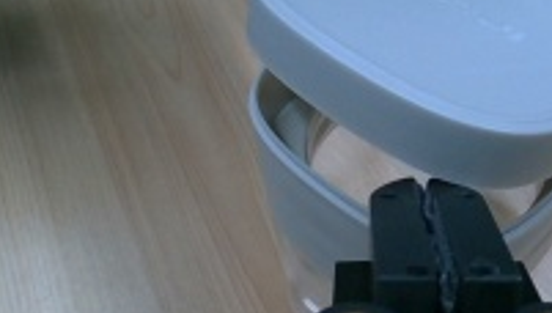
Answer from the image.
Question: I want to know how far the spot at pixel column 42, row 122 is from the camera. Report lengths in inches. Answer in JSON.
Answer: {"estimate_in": 11.4}

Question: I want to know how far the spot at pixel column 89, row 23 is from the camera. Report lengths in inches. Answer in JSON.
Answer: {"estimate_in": 13.0}

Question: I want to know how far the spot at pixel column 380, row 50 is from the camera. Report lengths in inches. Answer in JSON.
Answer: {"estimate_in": 3.9}

